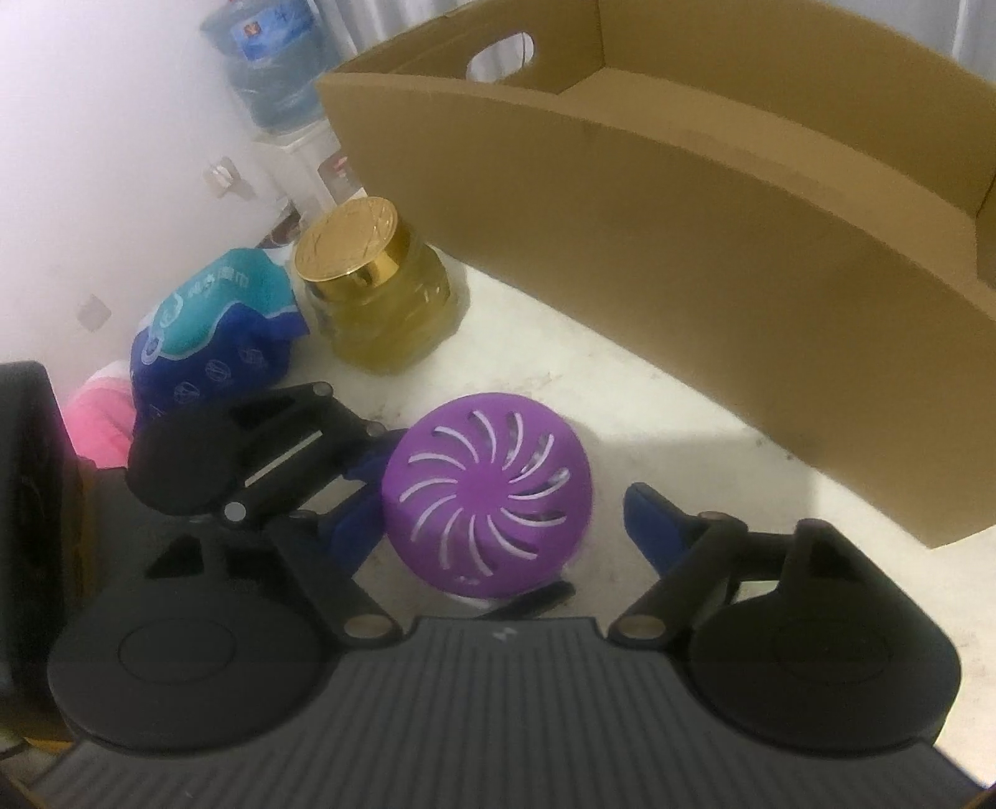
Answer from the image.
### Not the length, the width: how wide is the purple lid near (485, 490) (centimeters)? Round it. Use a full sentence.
The span of the purple lid near (485, 490) from edge to edge is 5 centimeters.

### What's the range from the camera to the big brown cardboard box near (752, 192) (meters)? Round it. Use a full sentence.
The distance from the camera to the big brown cardboard box near (752, 192) is 0.10 meters.

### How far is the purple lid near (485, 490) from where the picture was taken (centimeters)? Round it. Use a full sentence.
Measured from the camera, the purple lid near (485, 490) is 11 centimeters away.

